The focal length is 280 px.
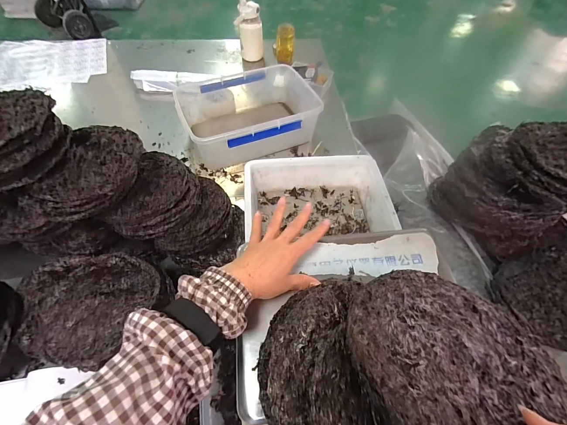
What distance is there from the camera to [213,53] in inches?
50.55

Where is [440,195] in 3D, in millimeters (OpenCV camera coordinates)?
(349, -37, 620)

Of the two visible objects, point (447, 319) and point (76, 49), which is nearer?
point (447, 319)

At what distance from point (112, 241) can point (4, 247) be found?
0.975ft

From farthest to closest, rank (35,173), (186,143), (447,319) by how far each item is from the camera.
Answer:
(186,143) → (35,173) → (447,319)

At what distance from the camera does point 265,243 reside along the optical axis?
38.8 centimetres

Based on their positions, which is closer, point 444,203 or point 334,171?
point 444,203

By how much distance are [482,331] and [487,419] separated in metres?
0.093

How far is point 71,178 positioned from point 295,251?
1.379 feet

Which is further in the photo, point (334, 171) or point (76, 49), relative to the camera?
point (76, 49)

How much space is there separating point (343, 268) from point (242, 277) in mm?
173

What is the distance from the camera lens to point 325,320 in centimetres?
32.4

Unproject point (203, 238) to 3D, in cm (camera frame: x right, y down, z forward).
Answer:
(-17.3, 5.6, 60.6)

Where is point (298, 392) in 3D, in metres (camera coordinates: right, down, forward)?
(0.015, 0.184, 0.283)

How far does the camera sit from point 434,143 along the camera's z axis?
4.668 ft

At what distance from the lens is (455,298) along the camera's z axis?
1.072 ft

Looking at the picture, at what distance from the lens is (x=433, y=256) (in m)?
0.436

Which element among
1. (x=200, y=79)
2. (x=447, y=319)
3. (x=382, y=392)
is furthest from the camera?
(x=200, y=79)

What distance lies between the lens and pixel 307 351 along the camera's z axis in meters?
0.305

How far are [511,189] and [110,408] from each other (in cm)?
62.7

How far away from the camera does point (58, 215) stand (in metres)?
0.490

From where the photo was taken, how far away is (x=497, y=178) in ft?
1.683

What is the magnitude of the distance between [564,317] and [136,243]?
84.2 centimetres
